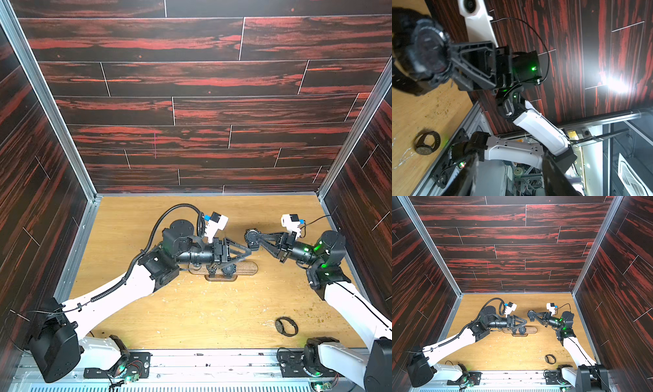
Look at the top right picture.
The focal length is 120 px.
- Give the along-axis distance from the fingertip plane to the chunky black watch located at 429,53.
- 1.2 inches
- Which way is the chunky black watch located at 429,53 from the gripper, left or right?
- left
